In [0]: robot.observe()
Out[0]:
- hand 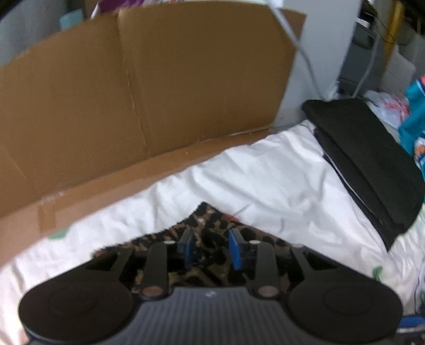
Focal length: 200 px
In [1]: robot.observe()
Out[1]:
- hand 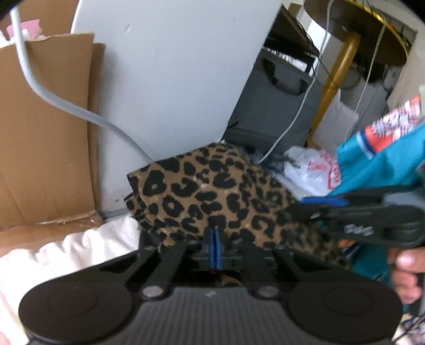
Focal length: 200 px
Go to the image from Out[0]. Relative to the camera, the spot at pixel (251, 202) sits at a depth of 0.229 metres.
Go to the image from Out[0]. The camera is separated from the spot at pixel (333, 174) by 0.252 metres.
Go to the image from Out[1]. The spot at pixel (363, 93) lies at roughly 1.642 metres from the camera.
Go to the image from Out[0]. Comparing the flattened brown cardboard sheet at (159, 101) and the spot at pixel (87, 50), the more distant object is the flattened brown cardboard sheet at (159, 101).
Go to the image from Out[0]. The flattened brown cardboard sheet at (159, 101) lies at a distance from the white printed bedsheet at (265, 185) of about 0.171 metres.
